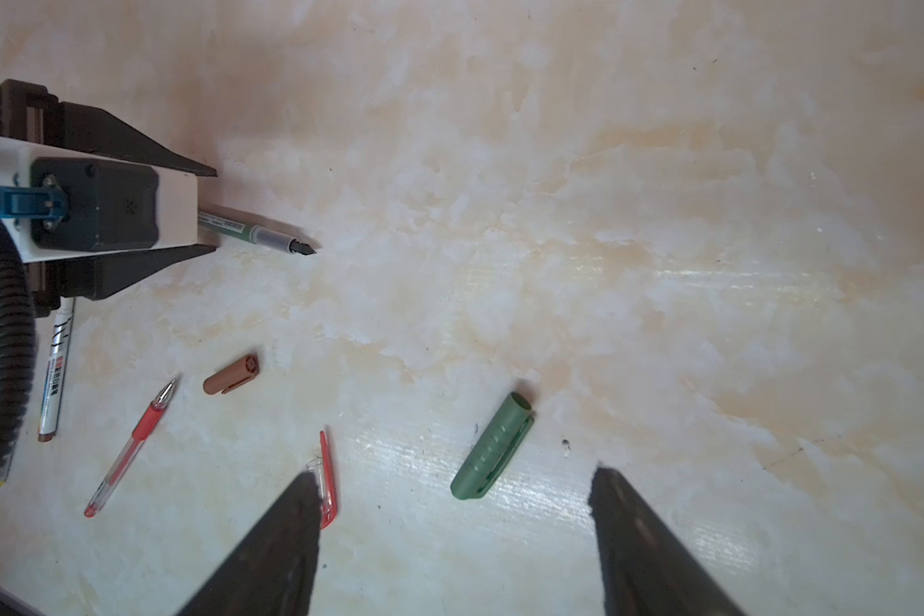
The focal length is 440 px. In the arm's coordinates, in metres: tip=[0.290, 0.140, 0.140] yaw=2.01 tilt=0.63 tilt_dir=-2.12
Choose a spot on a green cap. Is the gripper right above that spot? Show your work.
Green cap: at (511, 422)
Going straight down, the gripper lands at: (549, 367)
Offset right in the picture ~ -0.016 m
Offset up in the picture ~ -0.025 m
Picture right, in the arm's axes = (cos(yaw), sin(yaw)) = (cos(2.01), sin(2.01)) = (-0.425, 0.905)
Picture up, in the arm's axes = (-sin(yaw), cos(yaw)) = (-0.905, -0.425)
Move = offset right * picture right + offset up * picture up = -0.016 * (-0.425, 0.905) + (-0.025) * (-0.905, -0.425) = (0.029, -0.004) m
Target = tip + move = (0.290, 0.140) + (0.029, -0.004) = (0.319, 0.136) m
Length of the move = sqrt(0.029**2 + (-0.004)**2) = 0.029 m
Lined up (within 0.02 m)? 0.029 >= 0.02, so no
